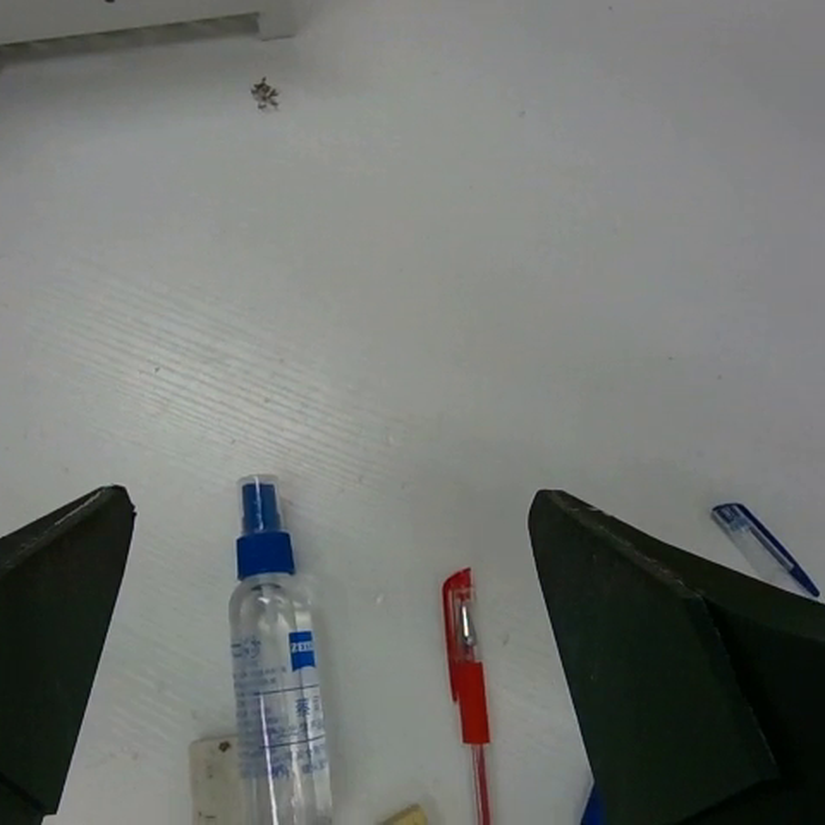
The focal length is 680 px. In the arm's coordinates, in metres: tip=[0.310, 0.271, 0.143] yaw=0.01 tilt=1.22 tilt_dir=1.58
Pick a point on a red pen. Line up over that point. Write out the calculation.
Red pen: at (466, 669)
Where the gripper would land: (334, 581)
Offset right in the picture ≈ 0.052 m
Offset up in the picture ≈ -0.035 m
Picture right, in the arm's axes = (cos(yaw), sin(yaw)) = (cos(0.01), sin(0.01)) = (1.000, 0.010)
Picture up, in the arm's axes = (-sin(yaw), cos(yaw)) = (-0.010, 1.000)
Move = offset right · picture right + offset up · picture up = 0.052 · (1.000, 0.010) + (-0.035) · (-0.010, 1.000) = (0.052, -0.034) m
Goal = tip + move = (0.310, 0.271) + (0.052, -0.034) = (0.362, 0.237) m
Distance to move = √(0.052² + (-0.034)²) = 0.062 m
Lined up already (within 0.02 m)? 0.062 ≥ 0.02, so no
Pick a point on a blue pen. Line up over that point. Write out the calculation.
Blue pen: at (738, 523)
Where the gripper would land: (334, 581)
Offset right in the picture ≈ 0.171 m
Offset up in the picture ≈ 0.022 m
Picture right, in the arm's axes = (cos(yaw), sin(yaw)) = (cos(0.01), sin(0.01)) = (1.000, 0.010)
Picture up, in the arm's axes = (-sin(yaw), cos(yaw)) = (-0.010, 1.000)
Move = offset right · picture right + offset up · picture up = 0.171 · (1.000, 0.010) + 0.022 · (-0.010, 1.000) = (0.171, 0.024) m
Goal = tip + move = (0.310, 0.271) + (0.171, 0.024) = (0.481, 0.295) m
Distance to move = √(0.171² + 0.024²) = 0.173 m
Lined up already (within 0.02 m)? 0.173 ≥ 0.02, so no
